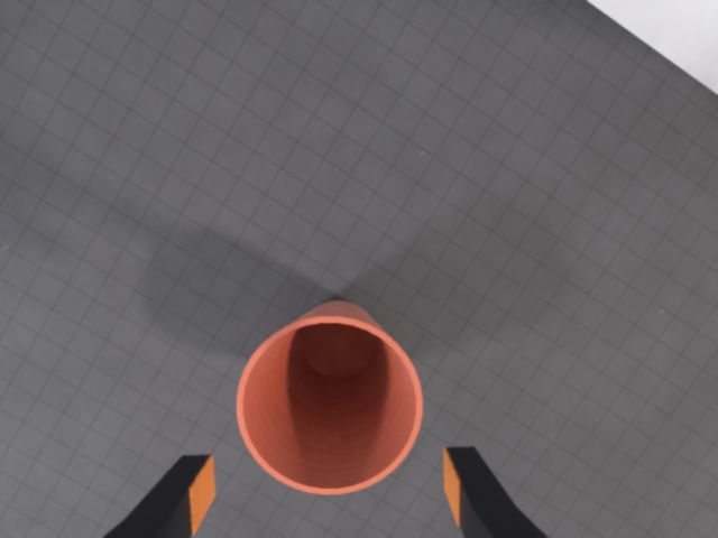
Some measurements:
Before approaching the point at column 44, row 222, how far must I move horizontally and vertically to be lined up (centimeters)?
22.6 cm left and 8.6 cm up
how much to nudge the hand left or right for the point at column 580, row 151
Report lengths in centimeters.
18.1 cm right
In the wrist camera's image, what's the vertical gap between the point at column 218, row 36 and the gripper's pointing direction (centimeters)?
22.1 cm up
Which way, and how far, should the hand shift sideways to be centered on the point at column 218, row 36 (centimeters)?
9.1 cm left
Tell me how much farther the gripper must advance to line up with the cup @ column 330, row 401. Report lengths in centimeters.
13.8 cm
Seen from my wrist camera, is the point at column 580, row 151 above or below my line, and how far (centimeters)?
14.0 cm up
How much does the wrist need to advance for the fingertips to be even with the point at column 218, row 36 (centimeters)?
17.3 cm
